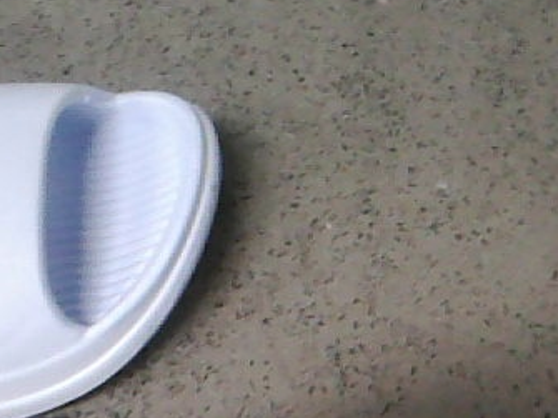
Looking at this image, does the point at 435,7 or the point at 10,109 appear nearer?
the point at 10,109

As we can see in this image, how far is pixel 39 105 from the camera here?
251mm

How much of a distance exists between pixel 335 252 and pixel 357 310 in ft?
0.071

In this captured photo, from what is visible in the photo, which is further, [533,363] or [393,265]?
[393,265]

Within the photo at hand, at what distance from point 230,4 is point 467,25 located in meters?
0.090

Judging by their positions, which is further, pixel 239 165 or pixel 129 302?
pixel 239 165

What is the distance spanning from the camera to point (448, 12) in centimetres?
30.6

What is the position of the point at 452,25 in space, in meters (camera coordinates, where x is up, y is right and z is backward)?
(0.067, 0.063, -0.303)

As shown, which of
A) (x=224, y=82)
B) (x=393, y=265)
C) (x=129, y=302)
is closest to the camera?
(x=129, y=302)

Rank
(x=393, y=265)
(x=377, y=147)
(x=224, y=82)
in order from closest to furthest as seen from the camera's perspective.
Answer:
1. (x=393, y=265)
2. (x=377, y=147)
3. (x=224, y=82)

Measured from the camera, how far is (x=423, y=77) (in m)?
0.292

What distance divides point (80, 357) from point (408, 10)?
0.174 m

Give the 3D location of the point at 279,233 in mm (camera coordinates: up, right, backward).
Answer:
(-8, 0, -268)

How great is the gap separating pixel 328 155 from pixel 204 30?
0.076 metres

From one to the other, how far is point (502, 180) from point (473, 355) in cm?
6.2

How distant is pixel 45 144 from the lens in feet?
0.803

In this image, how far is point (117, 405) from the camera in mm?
245

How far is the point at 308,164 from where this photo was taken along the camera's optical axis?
0.919ft

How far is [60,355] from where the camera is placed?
230mm

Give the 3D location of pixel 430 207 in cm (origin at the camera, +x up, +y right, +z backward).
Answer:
(0.1, 4.9, -26.6)

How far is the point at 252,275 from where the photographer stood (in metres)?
0.262

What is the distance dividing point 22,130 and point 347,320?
0.367ft

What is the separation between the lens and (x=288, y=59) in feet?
0.998
